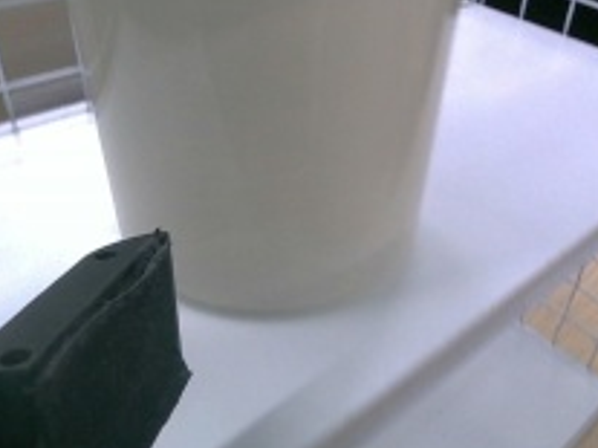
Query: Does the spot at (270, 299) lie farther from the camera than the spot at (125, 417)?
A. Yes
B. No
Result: A
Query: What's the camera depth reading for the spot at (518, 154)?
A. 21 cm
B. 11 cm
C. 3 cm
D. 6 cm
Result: A
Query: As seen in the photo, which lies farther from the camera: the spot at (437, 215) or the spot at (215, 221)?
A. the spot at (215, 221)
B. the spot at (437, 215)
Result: B
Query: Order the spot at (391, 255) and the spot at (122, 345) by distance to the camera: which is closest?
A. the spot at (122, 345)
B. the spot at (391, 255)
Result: A
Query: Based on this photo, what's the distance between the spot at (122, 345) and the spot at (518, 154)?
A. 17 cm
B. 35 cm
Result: A
